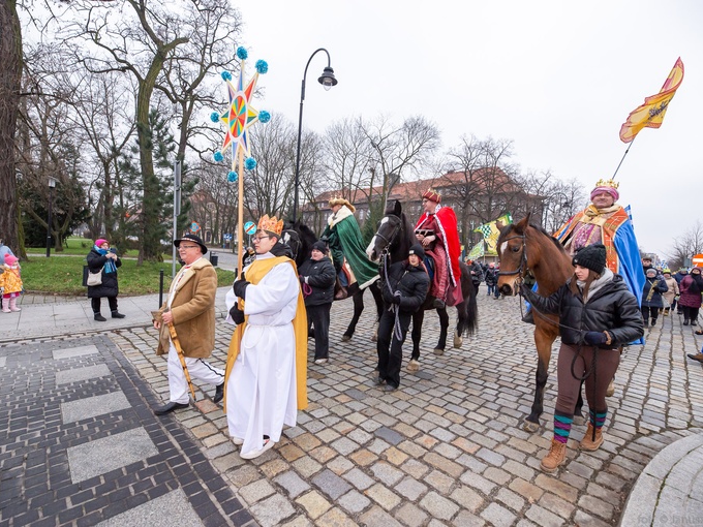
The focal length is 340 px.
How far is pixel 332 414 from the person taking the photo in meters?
3.77

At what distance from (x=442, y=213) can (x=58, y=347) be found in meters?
6.81

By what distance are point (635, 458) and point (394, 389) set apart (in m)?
2.42

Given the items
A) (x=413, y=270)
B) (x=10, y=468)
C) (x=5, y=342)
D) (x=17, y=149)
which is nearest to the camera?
(x=10, y=468)

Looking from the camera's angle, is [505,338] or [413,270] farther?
[505,338]

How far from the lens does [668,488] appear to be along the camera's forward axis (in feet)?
8.56

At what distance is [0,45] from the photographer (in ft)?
33.8

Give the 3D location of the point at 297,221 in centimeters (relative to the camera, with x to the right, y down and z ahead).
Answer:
(-99, -76, 614)

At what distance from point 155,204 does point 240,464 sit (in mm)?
14552

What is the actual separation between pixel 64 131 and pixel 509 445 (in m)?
18.6

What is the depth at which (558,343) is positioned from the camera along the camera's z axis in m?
7.61

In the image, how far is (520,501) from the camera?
102 inches

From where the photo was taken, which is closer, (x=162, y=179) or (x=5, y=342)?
(x=5, y=342)

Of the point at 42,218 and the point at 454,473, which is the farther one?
the point at 42,218

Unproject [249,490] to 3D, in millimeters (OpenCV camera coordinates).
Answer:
(-770, 1707, 2549)

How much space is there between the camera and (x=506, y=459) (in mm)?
3128

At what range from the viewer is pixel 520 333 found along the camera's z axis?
8.44 metres

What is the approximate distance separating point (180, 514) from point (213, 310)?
6.30 feet

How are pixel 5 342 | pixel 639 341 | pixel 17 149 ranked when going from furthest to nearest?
pixel 17 149, pixel 5 342, pixel 639 341

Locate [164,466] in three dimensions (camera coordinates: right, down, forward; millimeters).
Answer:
(-1546, 1678, 2773)

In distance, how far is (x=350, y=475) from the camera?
2.79 metres

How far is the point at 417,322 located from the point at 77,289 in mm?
10516

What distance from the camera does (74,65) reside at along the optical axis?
45.4ft
